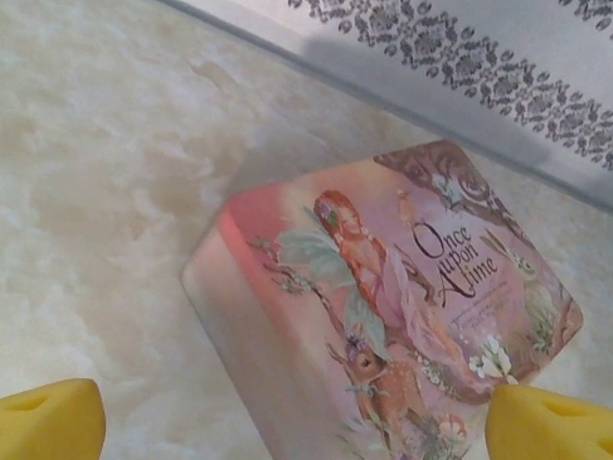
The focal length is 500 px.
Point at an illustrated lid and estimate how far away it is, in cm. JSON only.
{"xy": [400, 299], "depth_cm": 29.0}
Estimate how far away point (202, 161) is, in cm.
38.3
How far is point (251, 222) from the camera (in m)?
0.265
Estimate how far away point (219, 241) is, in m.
0.272
